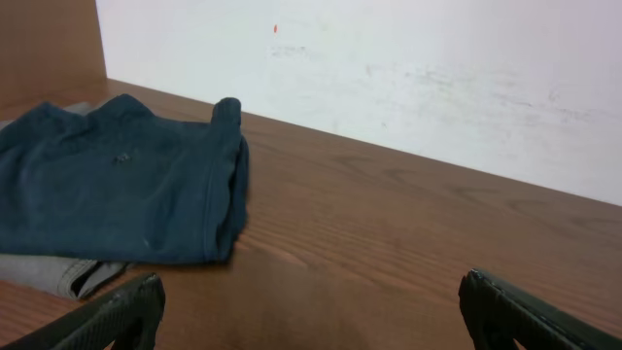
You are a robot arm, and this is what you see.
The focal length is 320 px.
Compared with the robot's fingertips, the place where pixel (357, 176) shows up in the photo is higher.
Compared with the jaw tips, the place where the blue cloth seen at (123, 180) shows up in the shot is higher.
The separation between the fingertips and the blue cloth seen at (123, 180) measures 12.0in.
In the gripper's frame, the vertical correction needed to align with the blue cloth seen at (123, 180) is 3.0in down.
